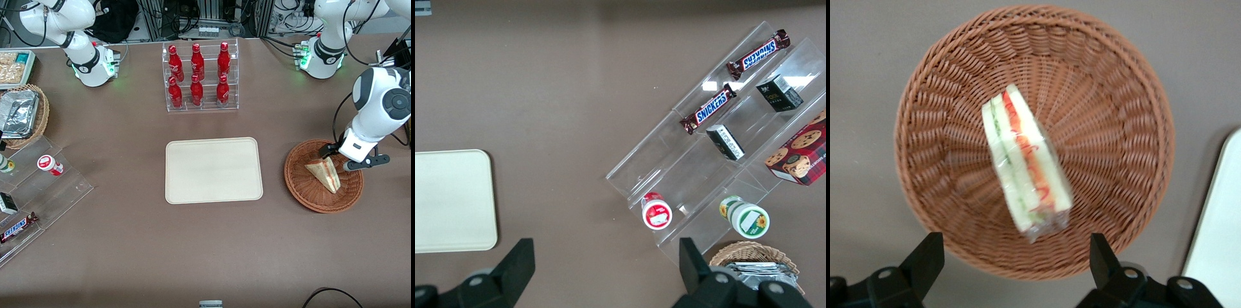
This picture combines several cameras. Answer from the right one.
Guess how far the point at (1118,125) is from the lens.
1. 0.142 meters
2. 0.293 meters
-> 2
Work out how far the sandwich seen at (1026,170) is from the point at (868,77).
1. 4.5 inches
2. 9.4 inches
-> 2
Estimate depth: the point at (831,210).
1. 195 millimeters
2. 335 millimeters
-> 2
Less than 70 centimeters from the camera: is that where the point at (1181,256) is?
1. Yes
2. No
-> 1
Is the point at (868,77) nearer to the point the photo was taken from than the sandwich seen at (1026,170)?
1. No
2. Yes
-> 1
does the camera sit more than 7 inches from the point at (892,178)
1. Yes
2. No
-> 1
